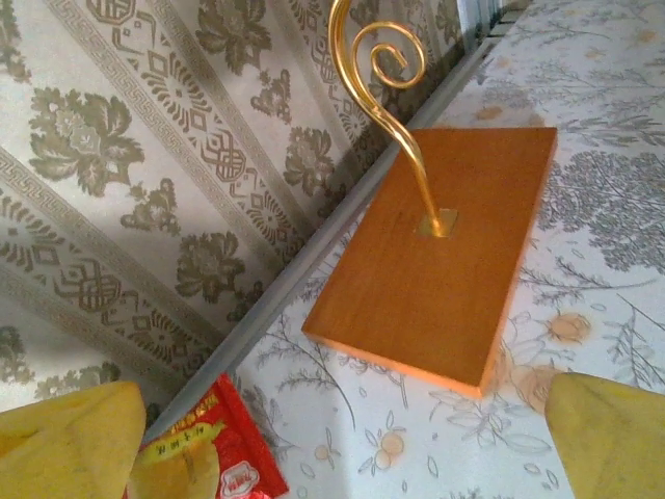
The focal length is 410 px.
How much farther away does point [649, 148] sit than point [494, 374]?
approx. 0.055 meters
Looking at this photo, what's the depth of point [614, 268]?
approx. 0.236 meters
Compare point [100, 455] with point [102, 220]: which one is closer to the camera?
point [100, 455]
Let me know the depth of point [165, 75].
approx. 0.280 meters
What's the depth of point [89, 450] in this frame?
approx. 0.077 meters
